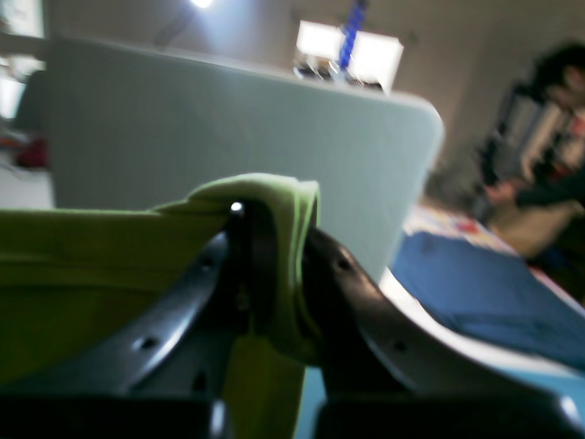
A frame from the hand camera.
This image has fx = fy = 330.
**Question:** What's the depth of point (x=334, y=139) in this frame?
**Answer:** 66.9 centimetres

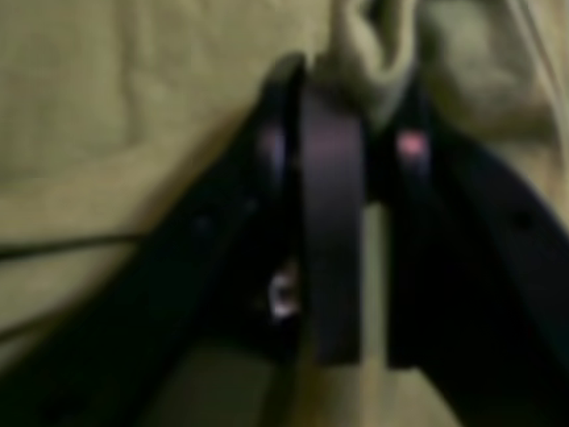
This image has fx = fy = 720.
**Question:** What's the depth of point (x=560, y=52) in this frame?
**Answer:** 13.3 centimetres

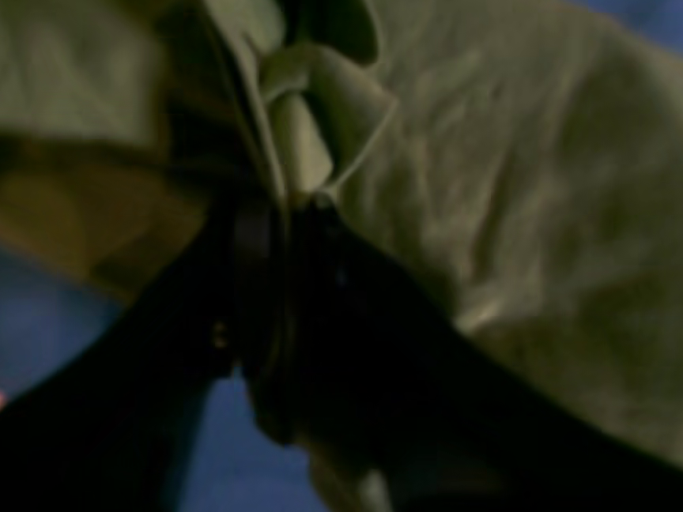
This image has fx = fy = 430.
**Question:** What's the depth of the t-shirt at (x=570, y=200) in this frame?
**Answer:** 15.5 centimetres

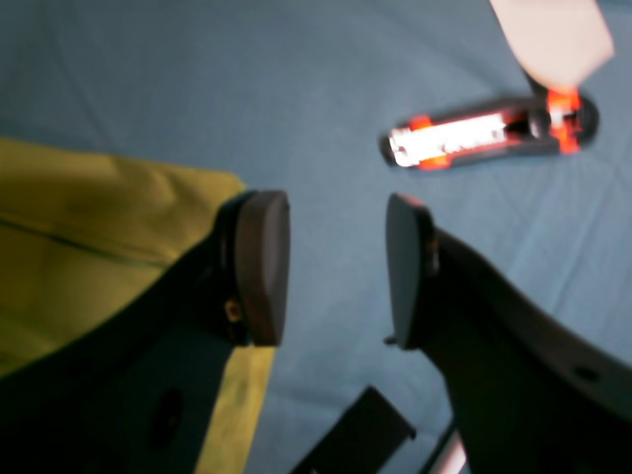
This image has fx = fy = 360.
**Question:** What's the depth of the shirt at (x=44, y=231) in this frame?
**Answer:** 19.2 centimetres

